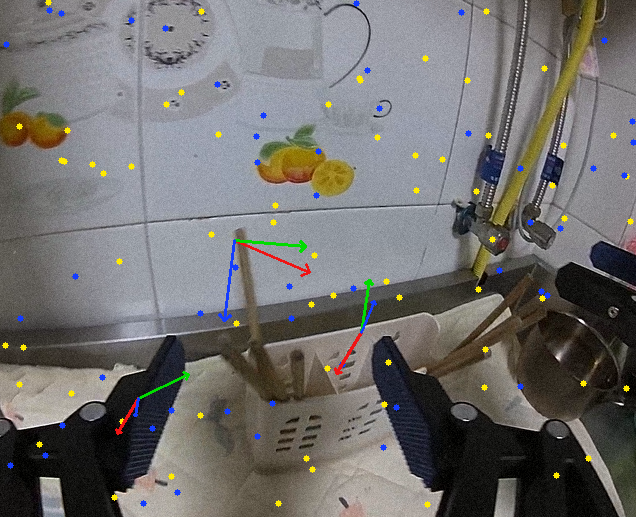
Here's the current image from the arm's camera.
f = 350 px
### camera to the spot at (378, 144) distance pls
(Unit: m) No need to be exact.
0.33 m

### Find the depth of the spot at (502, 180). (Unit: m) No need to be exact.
0.44 m

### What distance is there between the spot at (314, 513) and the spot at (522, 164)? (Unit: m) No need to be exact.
0.49 m

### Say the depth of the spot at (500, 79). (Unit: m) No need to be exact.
0.35 m

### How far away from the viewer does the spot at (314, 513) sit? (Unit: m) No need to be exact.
0.28 m

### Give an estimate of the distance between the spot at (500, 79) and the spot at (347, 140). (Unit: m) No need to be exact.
0.24 m

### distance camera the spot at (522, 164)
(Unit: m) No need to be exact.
0.41 m

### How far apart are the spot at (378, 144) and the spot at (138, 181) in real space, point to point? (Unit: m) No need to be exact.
0.23 m

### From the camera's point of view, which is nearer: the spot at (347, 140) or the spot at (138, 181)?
The spot at (138, 181)

